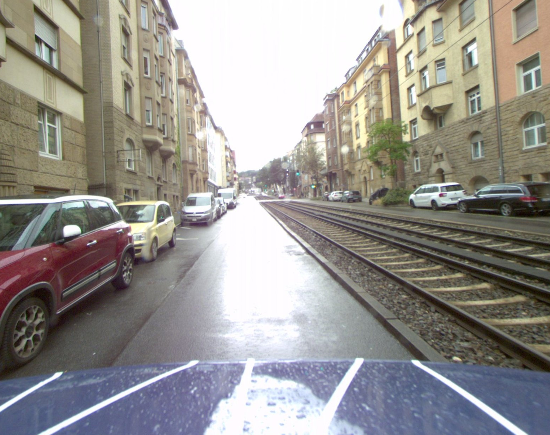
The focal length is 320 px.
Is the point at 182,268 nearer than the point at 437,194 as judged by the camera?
Yes

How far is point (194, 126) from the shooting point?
37396 mm

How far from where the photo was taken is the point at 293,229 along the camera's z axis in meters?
15.1

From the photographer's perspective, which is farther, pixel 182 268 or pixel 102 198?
pixel 102 198

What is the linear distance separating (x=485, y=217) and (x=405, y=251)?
10709 mm

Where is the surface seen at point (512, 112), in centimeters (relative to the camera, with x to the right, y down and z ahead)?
(1430, -648, 2038)

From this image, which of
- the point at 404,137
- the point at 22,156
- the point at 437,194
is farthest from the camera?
the point at 404,137

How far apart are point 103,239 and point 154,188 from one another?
18466 millimetres

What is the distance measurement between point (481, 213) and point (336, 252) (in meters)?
12.8

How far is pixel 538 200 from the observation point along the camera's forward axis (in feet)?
46.6

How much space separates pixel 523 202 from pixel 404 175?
24040 mm

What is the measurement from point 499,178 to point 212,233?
63.0 feet

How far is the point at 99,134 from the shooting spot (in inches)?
611

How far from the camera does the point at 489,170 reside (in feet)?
74.8

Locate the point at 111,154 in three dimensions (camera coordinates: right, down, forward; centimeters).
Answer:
(-841, -323, 1555)

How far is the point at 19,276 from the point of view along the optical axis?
2.99 metres

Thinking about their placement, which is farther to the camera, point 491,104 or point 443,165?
point 443,165

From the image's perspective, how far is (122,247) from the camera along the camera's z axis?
5.31 meters

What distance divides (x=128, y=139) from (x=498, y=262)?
57.3 feet

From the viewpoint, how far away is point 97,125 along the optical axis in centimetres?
1545

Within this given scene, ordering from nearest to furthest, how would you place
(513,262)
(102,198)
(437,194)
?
(513,262) < (102,198) < (437,194)

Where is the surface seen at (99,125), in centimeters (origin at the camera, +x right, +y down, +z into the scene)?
(-902, -470, 1546)

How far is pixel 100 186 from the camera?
15529mm
